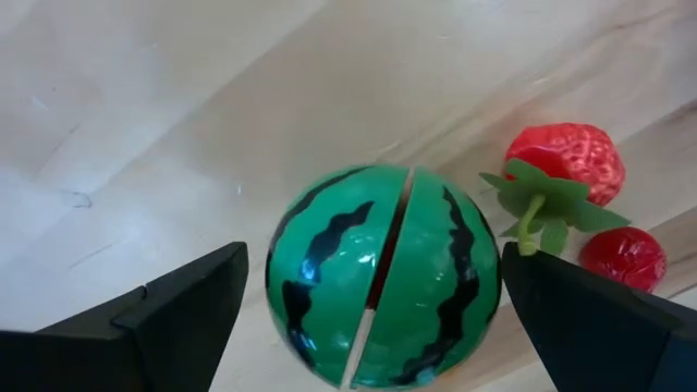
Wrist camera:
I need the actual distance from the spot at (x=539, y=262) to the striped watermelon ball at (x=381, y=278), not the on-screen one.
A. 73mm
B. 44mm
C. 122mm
B
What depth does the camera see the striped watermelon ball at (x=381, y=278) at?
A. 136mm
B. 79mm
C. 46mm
B
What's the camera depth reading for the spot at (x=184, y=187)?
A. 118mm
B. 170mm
A
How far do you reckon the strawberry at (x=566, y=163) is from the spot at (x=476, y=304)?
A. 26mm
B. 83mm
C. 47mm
C
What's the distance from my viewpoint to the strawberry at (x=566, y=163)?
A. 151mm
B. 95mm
B
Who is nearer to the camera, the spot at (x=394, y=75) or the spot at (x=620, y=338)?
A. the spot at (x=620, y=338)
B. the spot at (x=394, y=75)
A
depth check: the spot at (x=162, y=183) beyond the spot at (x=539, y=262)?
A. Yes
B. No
A
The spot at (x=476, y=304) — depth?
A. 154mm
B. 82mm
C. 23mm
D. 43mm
B
